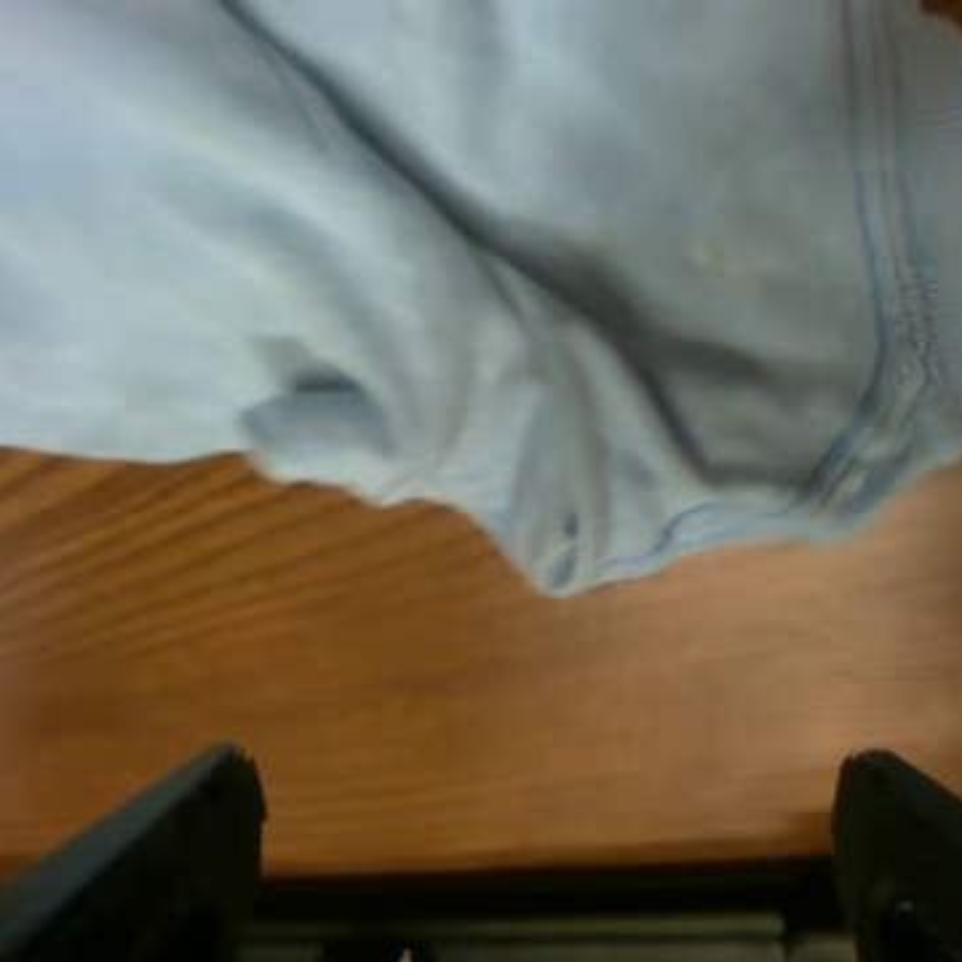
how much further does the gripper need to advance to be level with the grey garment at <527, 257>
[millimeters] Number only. 104
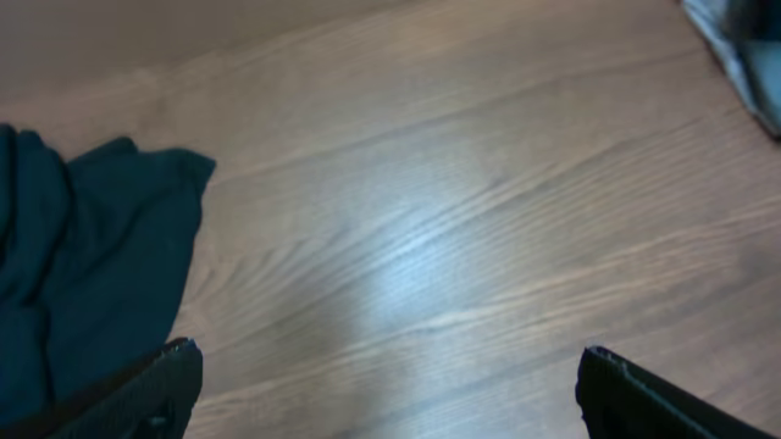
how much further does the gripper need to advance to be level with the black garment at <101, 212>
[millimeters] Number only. 291
